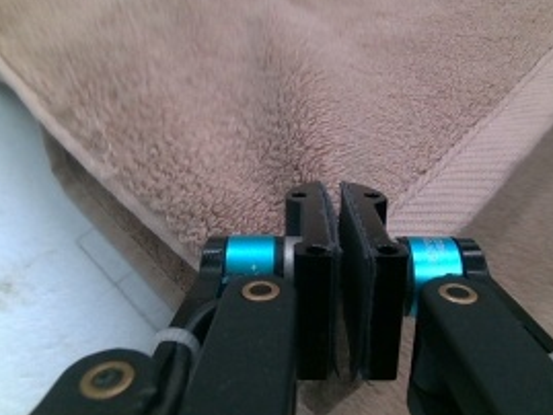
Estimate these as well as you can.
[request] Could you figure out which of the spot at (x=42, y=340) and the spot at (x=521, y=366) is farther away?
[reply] the spot at (x=42, y=340)
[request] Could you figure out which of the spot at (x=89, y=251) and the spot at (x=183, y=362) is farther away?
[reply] the spot at (x=89, y=251)
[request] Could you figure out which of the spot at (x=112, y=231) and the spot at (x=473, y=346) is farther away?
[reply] the spot at (x=112, y=231)
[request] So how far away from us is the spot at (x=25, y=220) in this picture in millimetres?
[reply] 165 millimetres
